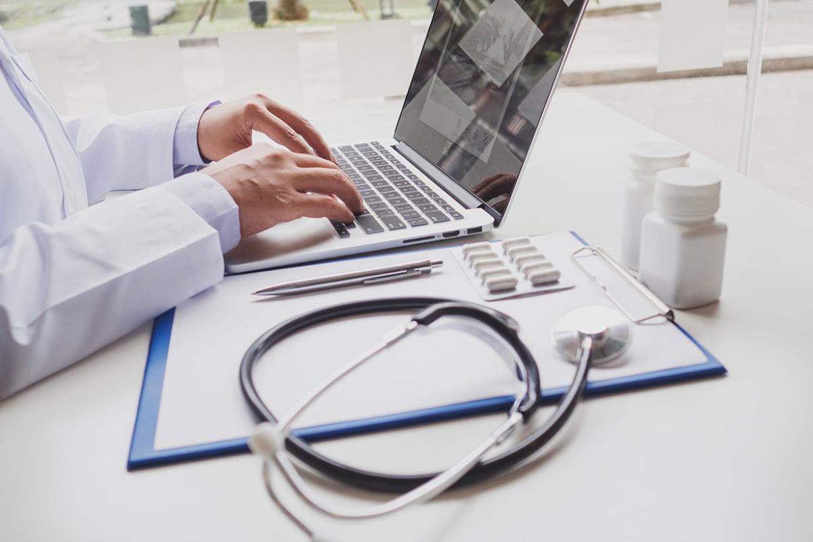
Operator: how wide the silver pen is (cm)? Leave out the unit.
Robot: 0.9
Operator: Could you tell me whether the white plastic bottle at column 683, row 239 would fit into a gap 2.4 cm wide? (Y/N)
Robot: N
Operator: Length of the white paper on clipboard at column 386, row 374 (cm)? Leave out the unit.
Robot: 29.5
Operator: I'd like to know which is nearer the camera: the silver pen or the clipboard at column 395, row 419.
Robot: clipboard
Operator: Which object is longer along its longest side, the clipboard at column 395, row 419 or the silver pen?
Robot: clipboard
